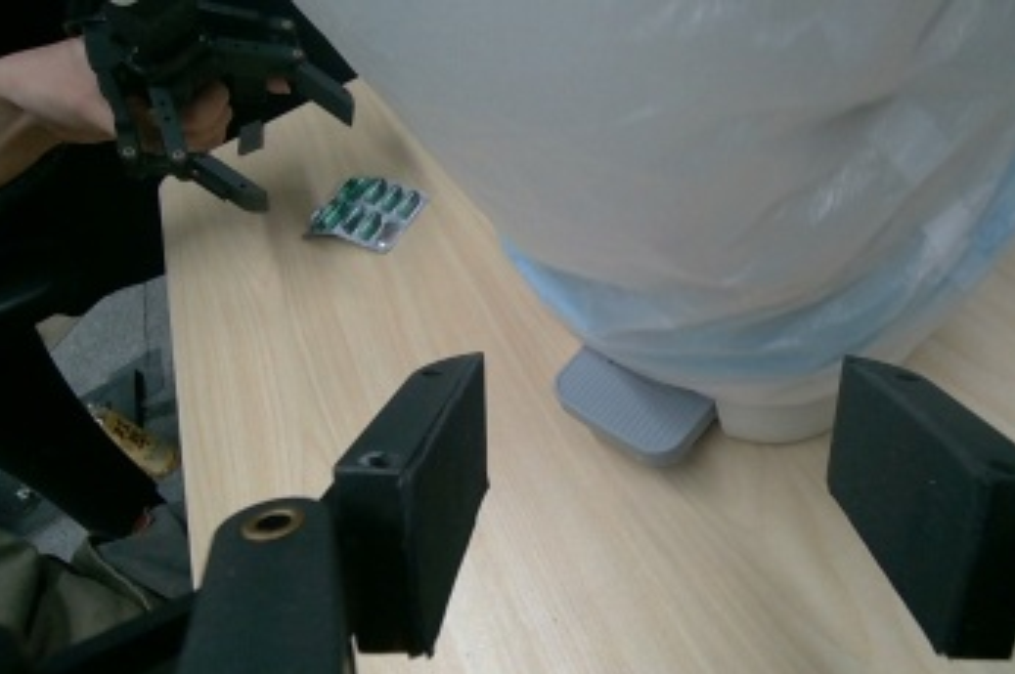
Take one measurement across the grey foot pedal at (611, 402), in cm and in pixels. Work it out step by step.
Actual size ≈ 6.5 cm
Edges: (559, 381), (697, 438)
Apparent size = √((697 − 559)² + (438 − 381)²) = 149 px
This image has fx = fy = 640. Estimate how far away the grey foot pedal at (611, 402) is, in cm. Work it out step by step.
Depth = focal length × actual size ÷ apparent size = 640 × 6.5 ÷ 149 = 27.9 cm
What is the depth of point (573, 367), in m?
0.283
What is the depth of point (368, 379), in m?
0.349
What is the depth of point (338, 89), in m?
0.410
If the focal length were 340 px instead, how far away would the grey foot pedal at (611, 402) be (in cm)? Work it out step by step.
Depth = focal length × actual size ÷ apparent size = 340 × 6.5 ÷ 149 = 14.8 cm
